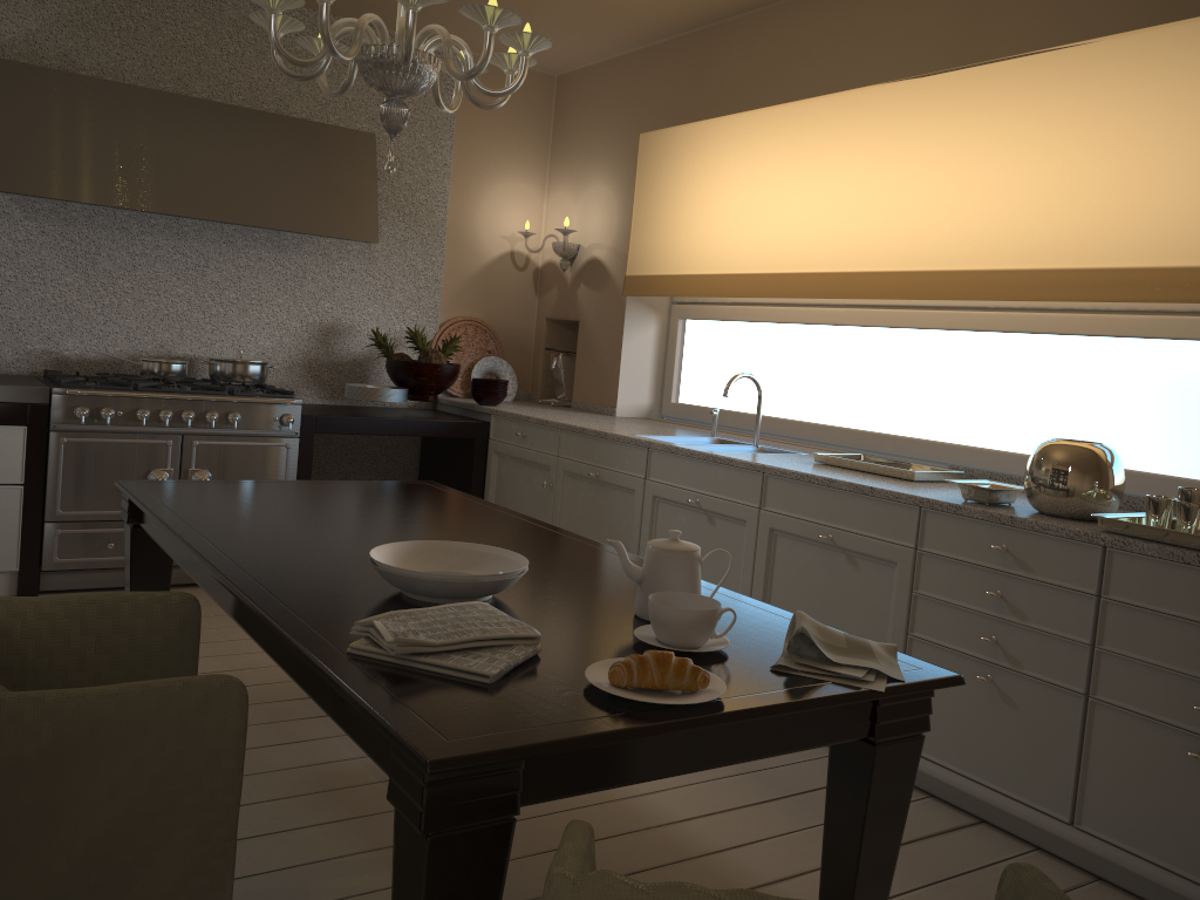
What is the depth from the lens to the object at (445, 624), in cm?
153.4
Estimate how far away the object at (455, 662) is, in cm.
150.0
